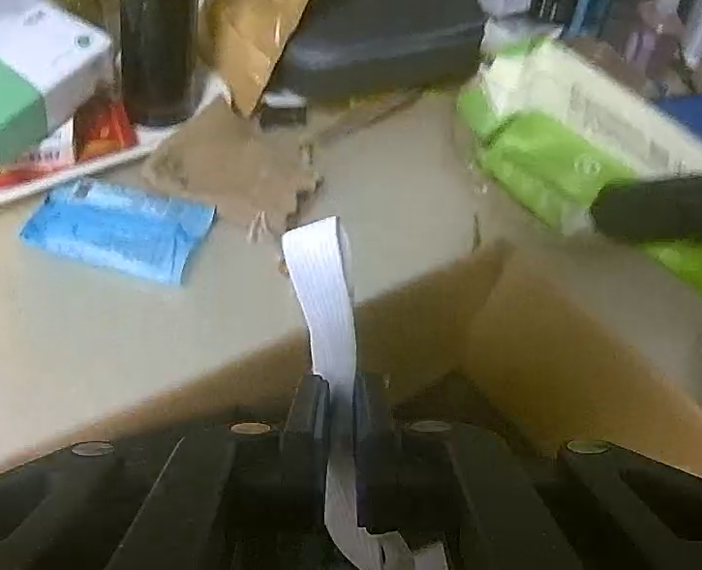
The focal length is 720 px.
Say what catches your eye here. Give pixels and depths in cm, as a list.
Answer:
- blue packet [118,232]: 50.0 cm
- brown pouch [244,174]: 56.1 cm

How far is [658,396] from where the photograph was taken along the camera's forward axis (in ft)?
0.94

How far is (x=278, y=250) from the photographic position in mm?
527

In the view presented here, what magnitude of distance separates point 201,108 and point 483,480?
20.65 inches

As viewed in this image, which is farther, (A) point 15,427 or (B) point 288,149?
(B) point 288,149

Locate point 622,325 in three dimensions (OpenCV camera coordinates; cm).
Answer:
(20.9, 3.4, 52.7)

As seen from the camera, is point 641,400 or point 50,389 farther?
point 50,389

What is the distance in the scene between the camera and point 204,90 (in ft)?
2.05

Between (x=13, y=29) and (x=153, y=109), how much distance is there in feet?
0.46

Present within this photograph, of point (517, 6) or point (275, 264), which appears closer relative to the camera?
point (275, 264)

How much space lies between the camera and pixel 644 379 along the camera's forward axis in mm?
289

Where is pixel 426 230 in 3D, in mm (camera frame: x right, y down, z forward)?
(60, -43, 566)

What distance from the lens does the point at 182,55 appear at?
0.56 m

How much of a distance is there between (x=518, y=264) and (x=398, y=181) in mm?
285

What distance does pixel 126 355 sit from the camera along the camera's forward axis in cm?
45.3

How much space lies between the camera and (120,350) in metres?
0.45

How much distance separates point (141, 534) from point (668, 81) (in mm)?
823

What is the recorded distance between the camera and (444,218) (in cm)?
57.7
